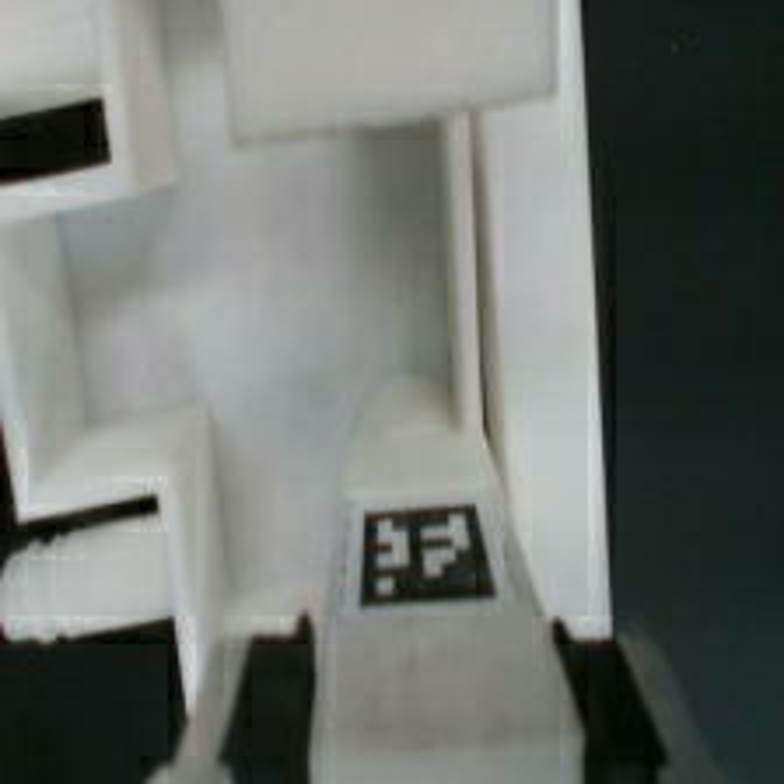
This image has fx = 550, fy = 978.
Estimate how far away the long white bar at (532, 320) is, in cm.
11.3
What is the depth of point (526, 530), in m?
0.122
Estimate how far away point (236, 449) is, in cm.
14.5
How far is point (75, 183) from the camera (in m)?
0.109
